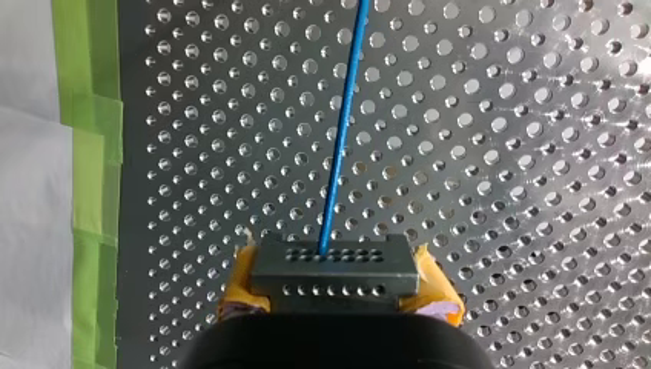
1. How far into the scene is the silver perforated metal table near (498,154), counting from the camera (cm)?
It's about 28.6 cm away.
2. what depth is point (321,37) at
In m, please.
Approximately 0.286 m.
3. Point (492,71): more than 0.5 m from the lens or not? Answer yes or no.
No
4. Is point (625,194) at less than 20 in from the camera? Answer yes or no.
Yes
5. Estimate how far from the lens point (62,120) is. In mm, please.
Its depth is about 342 mm.
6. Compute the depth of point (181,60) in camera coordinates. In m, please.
Roughly 0.309 m from the viewpoint.
